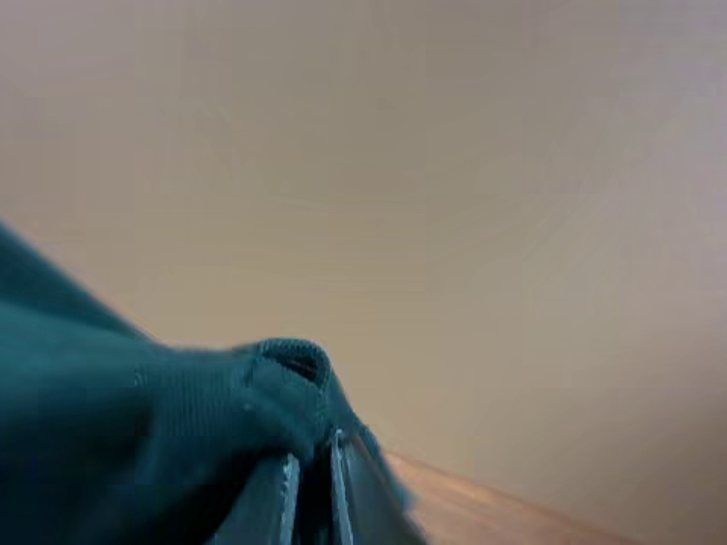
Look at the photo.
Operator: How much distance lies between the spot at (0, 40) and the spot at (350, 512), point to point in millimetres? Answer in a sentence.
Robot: A straight line from the spot at (0, 40) to the spot at (350, 512) would be 758 mm long.
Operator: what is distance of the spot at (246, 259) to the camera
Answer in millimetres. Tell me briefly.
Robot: The depth of the spot at (246, 259) is 627 mm.
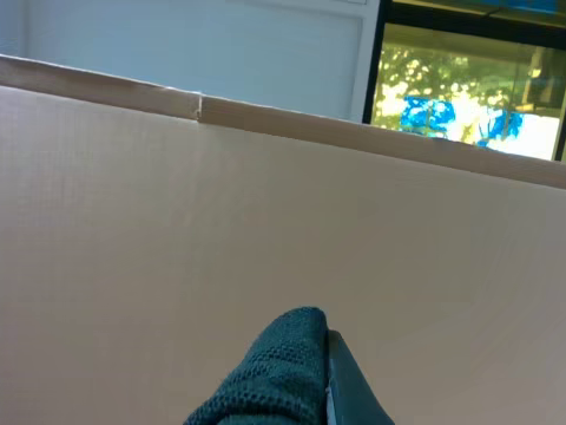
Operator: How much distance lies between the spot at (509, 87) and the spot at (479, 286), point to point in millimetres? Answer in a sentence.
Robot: A straight line from the spot at (509, 87) to the spot at (479, 286) would be 2161 mm long.
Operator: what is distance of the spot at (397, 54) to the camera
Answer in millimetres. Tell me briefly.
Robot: The depth of the spot at (397, 54) is 2144 mm.
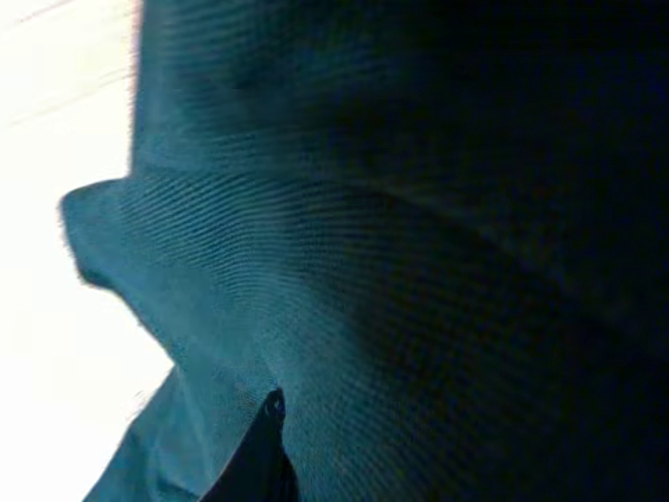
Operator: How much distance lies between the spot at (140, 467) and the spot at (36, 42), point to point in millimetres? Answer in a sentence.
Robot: A straight line from the spot at (140, 467) to the spot at (36, 42) would be 428 mm long.
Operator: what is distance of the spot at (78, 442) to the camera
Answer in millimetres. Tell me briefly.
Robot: The depth of the spot at (78, 442) is 350 mm.
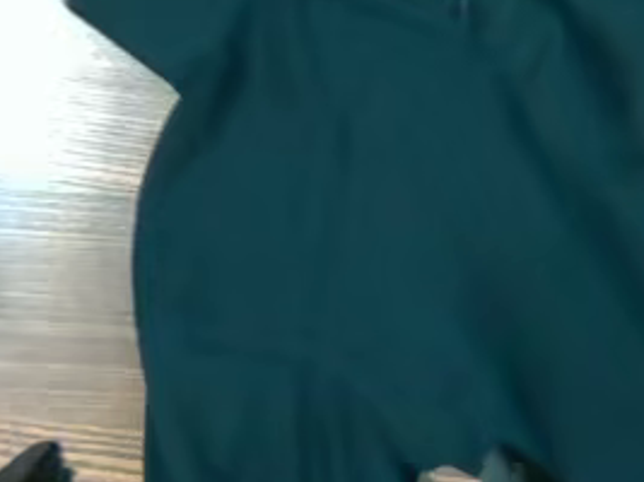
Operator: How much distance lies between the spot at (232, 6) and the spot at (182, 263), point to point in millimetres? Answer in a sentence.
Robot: A straight line from the spot at (232, 6) to the spot at (182, 263) would be 121 mm long.
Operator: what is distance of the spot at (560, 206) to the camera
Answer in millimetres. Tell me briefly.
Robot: The depth of the spot at (560, 206) is 386 mm.
